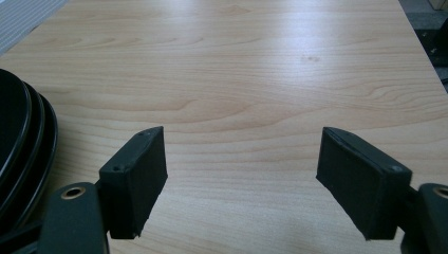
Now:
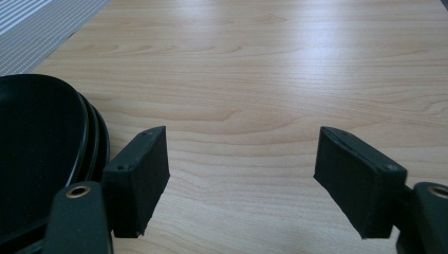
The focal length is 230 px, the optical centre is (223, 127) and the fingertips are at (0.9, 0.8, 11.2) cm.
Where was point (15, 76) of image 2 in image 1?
out of view
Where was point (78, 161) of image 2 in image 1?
[15, 150]
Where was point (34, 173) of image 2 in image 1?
out of view
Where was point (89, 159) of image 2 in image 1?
[30, 148]
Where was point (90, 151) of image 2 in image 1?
[31, 141]
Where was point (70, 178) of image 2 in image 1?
[5, 167]
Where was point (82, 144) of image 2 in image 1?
[22, 134]
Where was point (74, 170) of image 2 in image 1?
[9, 160]
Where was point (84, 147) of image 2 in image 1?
[23, 137]
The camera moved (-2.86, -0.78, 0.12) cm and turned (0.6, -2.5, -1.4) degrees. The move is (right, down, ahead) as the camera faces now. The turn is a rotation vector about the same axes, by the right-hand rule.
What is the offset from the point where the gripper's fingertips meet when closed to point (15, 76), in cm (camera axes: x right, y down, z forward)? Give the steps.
Same point in image 1: out of view, so can't triangulate
Estimated depth ≈ 19.7 cm
Right of the camera ≈ -18.0 cm
Down from the camera ≈ -4.4 cm
From the fingertips = (right, down, depth) - fingertips = (-18.0, -4.4, 19.7) - (0.9, 0.8, 11.2) = (-18.9, -5.2, 8.5) cm
Between the fingers? no
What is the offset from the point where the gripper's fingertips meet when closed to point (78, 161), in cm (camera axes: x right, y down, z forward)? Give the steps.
Same point in image 1: (15, 150)
Lens distortion: small
Without the rotation = (15, 150) rotated by (-0.6, 2.5, 1.4) degrees = (32, 147)
Parallax in x = 32 - 78 = -46 px
Pixels from centre = 32 - 223 = -191 px
Depth = (focal length × move right - pixels from centre × move ahead) / parallax = (230 × (-2.86) - (-191) × 0.12) / (-46) = (-657.8 - (-22.92)) / (-46) = -634.88 / (-46) = 13.8 cm
Right of the camera = (x - centre x) × depth / focal length = (78 - 223) × 13.8 / 230 = -8.7 cm
Down from the camera = (y - centre y) × depth / focal length = (161 - 127) × 13.8 / 230 = 2.0 cm
From the fingertips = (right, down, depth) - fingertips = (-8.7, 2.0, 13.8) - (0.9, 0.8, 11.2) = (-9.6, 1.2, 2.6) cm
Between the fingers? no
